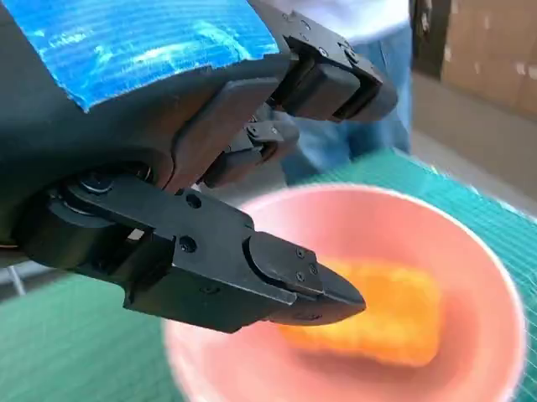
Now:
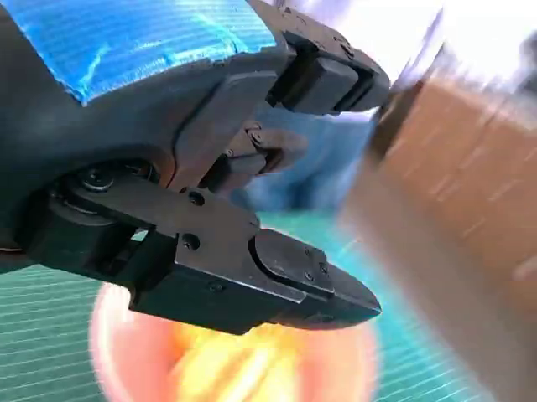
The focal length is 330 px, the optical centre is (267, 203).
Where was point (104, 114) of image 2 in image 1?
on the gripper
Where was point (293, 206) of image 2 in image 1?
[352, 154]
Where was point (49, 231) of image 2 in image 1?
on the gripper
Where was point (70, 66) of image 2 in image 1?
moved
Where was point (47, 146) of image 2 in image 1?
on the gripper
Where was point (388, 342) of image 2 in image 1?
[519, 268]
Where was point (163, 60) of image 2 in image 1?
moved
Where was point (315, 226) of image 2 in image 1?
[381, 169]
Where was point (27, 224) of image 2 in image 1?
on the gripper
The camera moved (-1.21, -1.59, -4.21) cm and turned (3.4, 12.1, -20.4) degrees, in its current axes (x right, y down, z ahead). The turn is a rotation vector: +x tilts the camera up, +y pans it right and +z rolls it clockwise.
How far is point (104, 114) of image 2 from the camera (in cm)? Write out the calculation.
Same point in image 1: it moves with the camera, so can't triangulate
Depth by eye ~ 5.7 cm
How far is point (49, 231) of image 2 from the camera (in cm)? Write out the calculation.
Same point in image 1: it moves with the camera, so can't triangulate
Depth by eye ~ 6.2 cm
